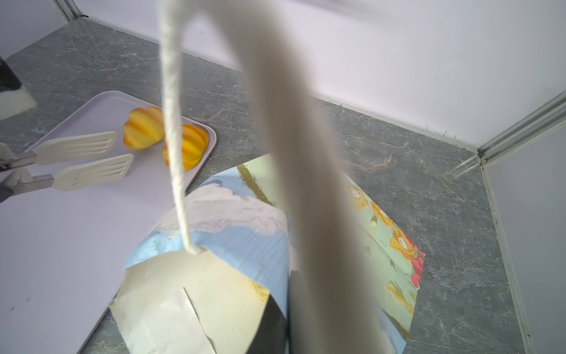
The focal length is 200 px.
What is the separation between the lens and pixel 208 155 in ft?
1.261

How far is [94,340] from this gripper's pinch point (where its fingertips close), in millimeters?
314

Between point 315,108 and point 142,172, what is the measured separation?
383 millimetres

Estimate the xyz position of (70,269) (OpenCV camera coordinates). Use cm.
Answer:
(-29.5, 12.8, 27.4)

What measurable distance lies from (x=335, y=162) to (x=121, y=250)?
38.9 cm

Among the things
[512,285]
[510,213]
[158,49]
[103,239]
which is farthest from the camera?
[158,49]

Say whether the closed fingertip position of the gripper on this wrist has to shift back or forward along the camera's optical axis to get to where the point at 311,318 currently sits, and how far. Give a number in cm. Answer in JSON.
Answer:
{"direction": "back", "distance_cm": 2.0}

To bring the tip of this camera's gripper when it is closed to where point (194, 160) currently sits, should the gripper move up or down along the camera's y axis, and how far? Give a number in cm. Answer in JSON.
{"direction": "up", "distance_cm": 6.7}

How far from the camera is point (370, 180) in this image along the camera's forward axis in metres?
0.409

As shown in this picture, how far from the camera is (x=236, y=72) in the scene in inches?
20.36

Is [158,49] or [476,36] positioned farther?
[158,49]

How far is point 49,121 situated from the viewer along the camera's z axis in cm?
38.1

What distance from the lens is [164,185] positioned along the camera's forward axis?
34.5 centimetres

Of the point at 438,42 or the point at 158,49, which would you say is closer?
the point at 438,42

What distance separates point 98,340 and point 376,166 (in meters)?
0.509

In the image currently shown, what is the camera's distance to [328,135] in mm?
453

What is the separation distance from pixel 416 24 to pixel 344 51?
0.441 feet

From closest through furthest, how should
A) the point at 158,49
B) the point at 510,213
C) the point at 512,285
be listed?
1. the point at 512,285
2. the point at 510,213
3. the point at 158,49

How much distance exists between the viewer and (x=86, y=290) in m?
0.265

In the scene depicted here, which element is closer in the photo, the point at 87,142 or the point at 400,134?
the point at 87,142

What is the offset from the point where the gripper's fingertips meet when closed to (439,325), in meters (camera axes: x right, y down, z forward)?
(0.236, 0.170, 0.208)

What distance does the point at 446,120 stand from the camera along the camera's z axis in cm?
49.5

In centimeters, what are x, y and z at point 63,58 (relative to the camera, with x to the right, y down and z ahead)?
(-52.0, -24.3, 46.5)

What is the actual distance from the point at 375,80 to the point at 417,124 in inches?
6.59

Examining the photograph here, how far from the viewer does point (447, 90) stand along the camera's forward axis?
1.461 feet

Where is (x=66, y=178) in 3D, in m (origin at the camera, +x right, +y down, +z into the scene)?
(-0.279, 0.010, 0.253)

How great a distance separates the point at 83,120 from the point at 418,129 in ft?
2.432
